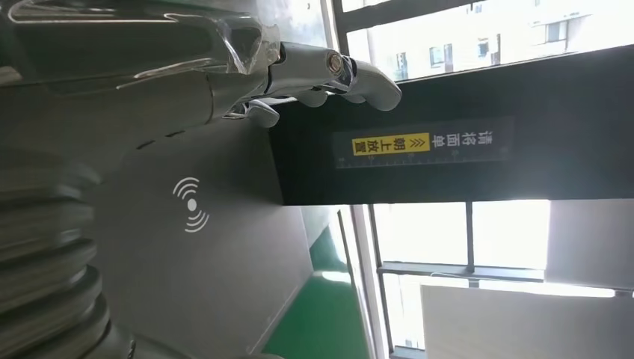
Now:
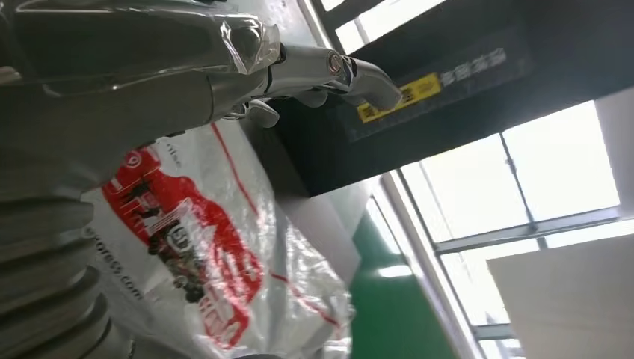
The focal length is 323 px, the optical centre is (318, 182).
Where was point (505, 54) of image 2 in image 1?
[492, 138]
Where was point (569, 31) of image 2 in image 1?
[548, 137]
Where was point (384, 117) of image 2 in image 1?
[374, 156]
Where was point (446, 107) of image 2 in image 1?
[431, 165]
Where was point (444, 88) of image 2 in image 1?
[433, 149]
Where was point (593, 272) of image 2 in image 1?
[509, 321]
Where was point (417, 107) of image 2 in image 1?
[406, 157]
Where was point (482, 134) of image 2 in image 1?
[454, 198]
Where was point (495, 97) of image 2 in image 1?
[474, 171]
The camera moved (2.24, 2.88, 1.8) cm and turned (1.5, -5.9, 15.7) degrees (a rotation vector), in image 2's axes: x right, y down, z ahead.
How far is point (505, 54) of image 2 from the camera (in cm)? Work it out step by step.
In image 1: (492, 138)
Lens distortion: small
Corrected for the turn = (492, 138) rotated by (-1.5, 5.9, -15.7) degrees = (517, 91)
Disparity in y = 91 - 54 = 37 px
Pixels from centre = 91 - 182 = -91 px
Depth = (focal length * move down - pixels from centre * move ahead) / disparity = (323 * 2.88 - (-91) * 1.8) / 37 = (930.24 - (-163.8)) / 37 = 1094.04 / 37 = 29.6 cm
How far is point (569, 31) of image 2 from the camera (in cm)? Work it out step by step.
In image 1: (548, 137)
Lens distortion: small
Corrected for the turn = (548, 137) rotated by (-1.5, 5.9, -15.7) degrees = (578, 72)
Disparity in y = 72 - 31 = 41 px
Pixels from centre = 72 - 182 = -110 px
Depth = (focal length * move down - pixels from centre * move ahead) / disparity = (323 * 2.88 - (-110) * 1.8) / 41 = (930.24 - (-198)) / 41 = 1128.24 / 41 = 27.5 cm
